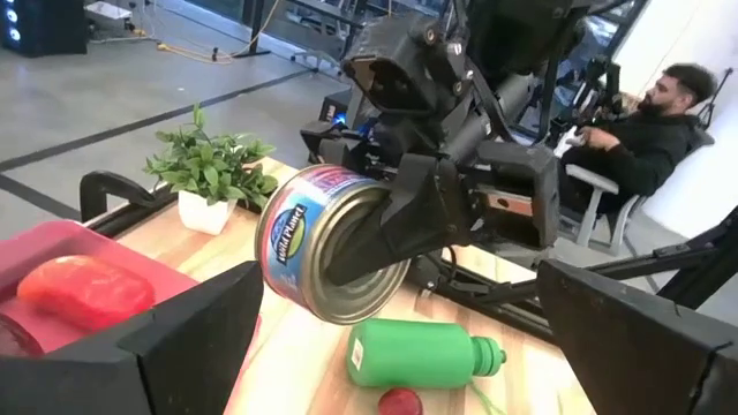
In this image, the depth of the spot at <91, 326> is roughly 0.36 m.
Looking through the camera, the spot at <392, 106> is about 0.22 m away.
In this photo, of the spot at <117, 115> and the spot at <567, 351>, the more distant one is the spot at <117, 115>.
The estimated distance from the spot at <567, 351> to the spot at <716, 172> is 4.56 m.
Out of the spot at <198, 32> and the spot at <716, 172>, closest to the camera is the spot at <716, 172>.
